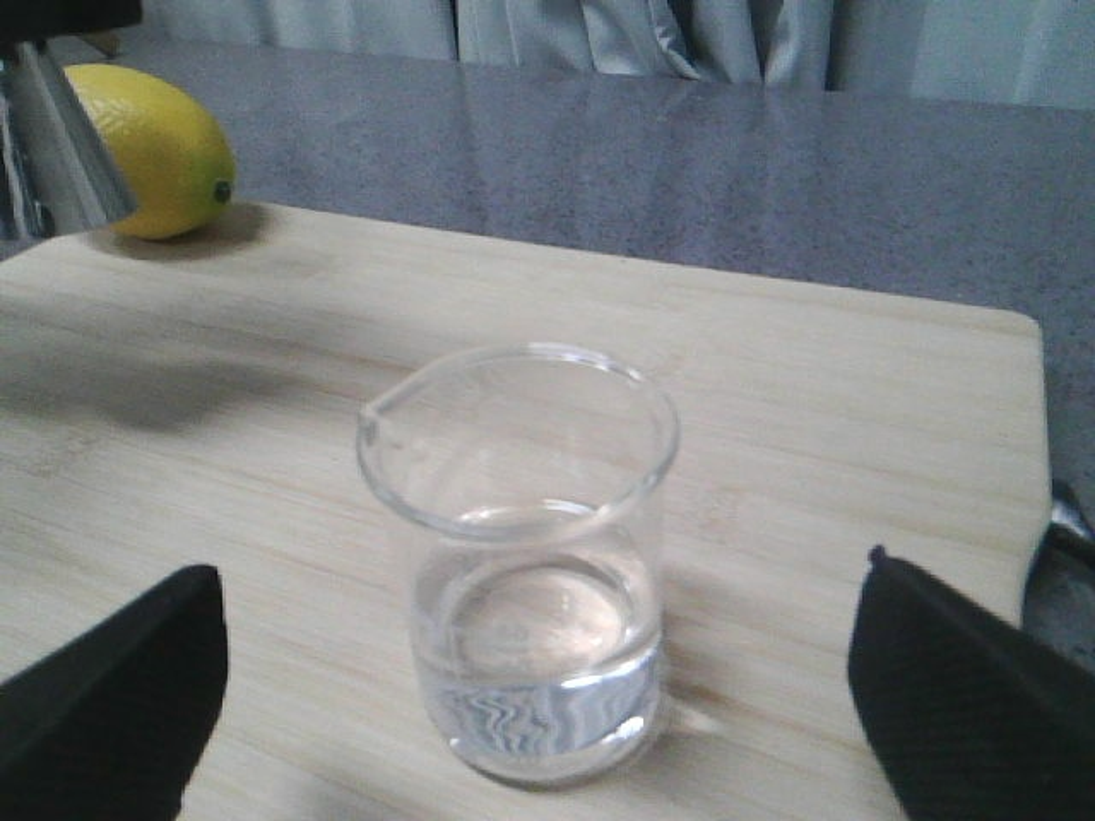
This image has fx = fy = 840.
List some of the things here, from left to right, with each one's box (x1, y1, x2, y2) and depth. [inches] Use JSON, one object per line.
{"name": "wooden cutting board", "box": [0, 204, 1049, 821], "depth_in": 9.7}
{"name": "yellow lemon", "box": [65, 63, 234, 239], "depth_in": 12.6}
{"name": "metal utensil", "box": [1021, 481, 1095, 672], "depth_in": 7.7}

